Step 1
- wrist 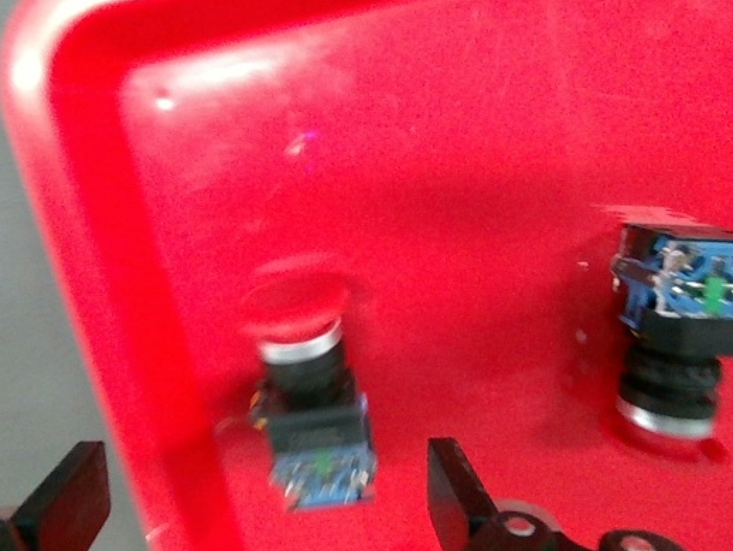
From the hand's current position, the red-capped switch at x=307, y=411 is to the right.
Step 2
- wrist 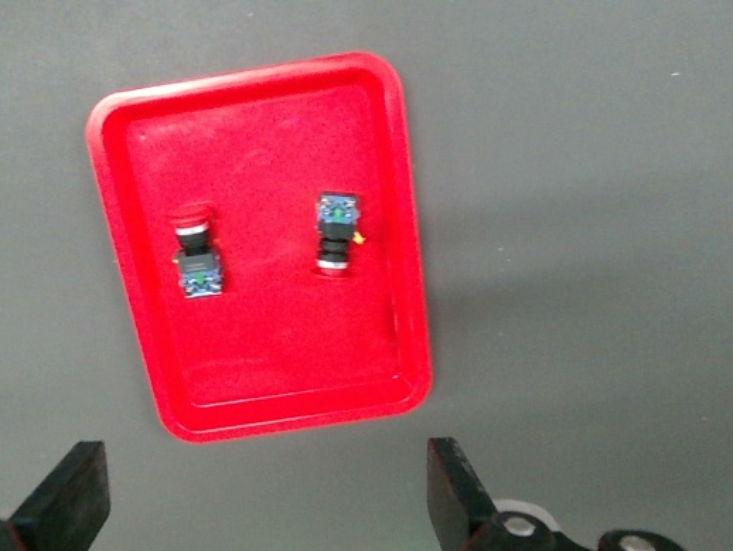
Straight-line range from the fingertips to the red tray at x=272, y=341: 371 millimeters.
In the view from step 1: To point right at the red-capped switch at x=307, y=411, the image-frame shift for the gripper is up.
